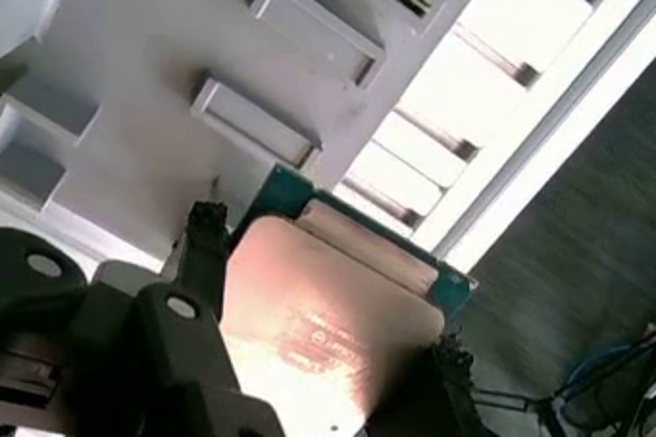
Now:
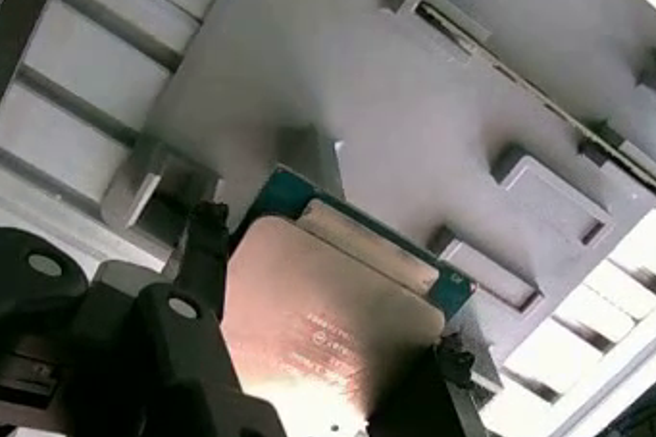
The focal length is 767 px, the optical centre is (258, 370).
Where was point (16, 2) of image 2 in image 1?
out of view
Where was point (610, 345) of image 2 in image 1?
[420, 222]
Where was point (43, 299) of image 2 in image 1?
on the gripper
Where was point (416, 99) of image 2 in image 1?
out of view
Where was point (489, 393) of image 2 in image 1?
hidden
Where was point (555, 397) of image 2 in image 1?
hidden
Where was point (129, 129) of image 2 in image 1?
out of view
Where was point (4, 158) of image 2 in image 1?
out of view
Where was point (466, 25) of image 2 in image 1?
out of view
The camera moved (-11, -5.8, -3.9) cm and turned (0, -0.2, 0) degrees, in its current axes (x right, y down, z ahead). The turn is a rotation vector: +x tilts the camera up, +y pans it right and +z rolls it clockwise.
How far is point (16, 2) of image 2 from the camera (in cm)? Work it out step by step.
Match in image 1: out of view, so can't triangulate
Estimated depth ~ 30.1 cm
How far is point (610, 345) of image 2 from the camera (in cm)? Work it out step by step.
Match in image 1: (420, 222)
Lens distortion: small
Without the rotation = (420, 222) rotated by (0, 0.2, 0) degrees = (423, 222)
Parallax in x = 423 - 610 = -187 px
Pixels from centre = 423 - 258 = 165 px
Depth = (focal length * move right - pixels from centre * move ahead) / parallax = (767 * (-11) - 165 * (-3.9)) / (-187) = (-8437 - (-643.5)) / (-187) = -7793.5 / (-187) = 41.7 cm
